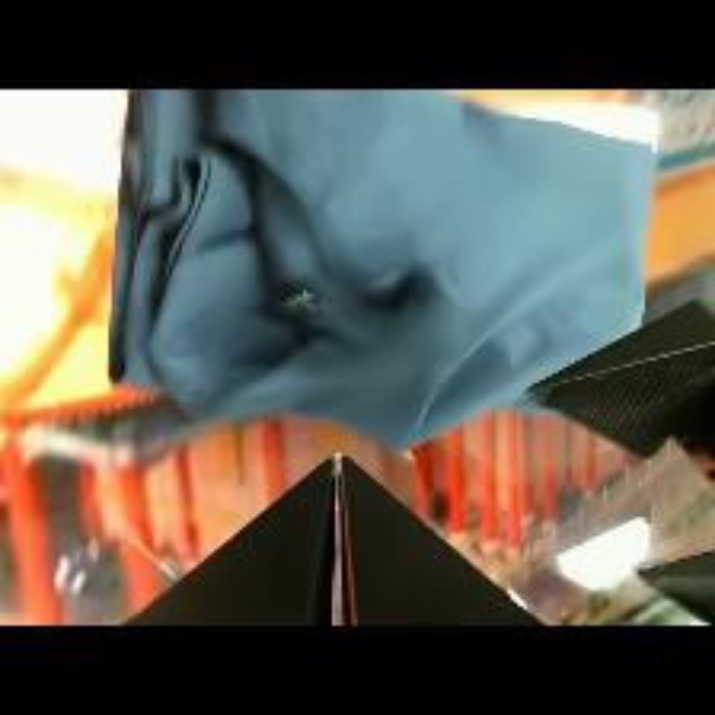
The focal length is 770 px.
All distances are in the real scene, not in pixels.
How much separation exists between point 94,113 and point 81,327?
0.094 m

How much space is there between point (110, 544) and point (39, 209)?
160 millimetres

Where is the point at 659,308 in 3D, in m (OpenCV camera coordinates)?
(0.256, -0.049, 0.603)

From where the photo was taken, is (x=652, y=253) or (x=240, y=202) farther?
(x=652, y=253)

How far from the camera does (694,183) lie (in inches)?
23.55

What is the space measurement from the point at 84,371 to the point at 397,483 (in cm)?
20.5

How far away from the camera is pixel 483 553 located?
52.7cm

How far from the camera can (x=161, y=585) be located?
38.9 cm

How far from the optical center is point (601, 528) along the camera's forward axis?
60.6 cm

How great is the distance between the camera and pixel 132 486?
37.2 cm

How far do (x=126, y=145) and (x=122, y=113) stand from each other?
0.014 m

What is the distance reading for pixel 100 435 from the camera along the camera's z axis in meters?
0.359

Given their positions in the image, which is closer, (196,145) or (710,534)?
(196,145)

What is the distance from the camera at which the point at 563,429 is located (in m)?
0.554

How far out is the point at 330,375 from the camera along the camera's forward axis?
1.320 feet

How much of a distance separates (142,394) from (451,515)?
23.2 cm

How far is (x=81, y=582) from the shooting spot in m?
0.364

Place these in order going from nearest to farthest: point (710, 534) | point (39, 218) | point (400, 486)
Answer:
point (39, 218) → point (400, 486) → point (710, 534)

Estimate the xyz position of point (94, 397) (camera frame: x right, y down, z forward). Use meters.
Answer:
(-0.110, 0.013, 0.354)

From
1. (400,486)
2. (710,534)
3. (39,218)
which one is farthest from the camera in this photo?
(710,534)

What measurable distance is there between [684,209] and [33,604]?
53.3 centimetres

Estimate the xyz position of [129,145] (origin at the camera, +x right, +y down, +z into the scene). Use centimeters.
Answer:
(-9.1, -10.0, 34.0)

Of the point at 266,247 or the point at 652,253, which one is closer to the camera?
the point at 266,247
